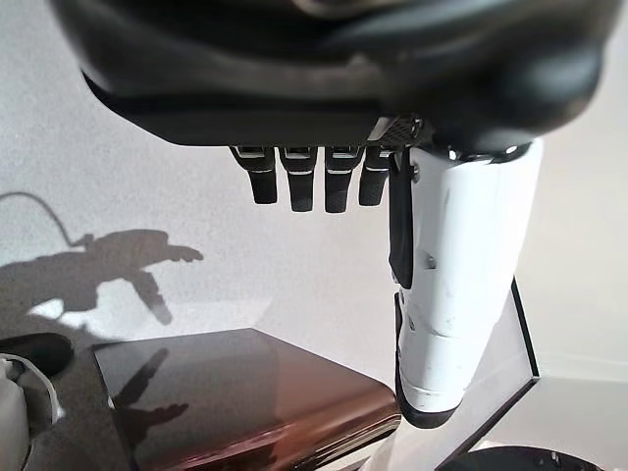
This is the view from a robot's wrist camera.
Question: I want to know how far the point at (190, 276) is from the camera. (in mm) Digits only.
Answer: 612

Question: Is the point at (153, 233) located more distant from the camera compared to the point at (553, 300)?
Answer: no

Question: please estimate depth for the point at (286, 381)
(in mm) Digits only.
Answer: 376

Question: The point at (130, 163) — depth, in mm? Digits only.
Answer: 585

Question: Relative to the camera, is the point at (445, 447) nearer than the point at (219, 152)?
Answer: no

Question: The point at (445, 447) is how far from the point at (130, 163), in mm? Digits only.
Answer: 1166

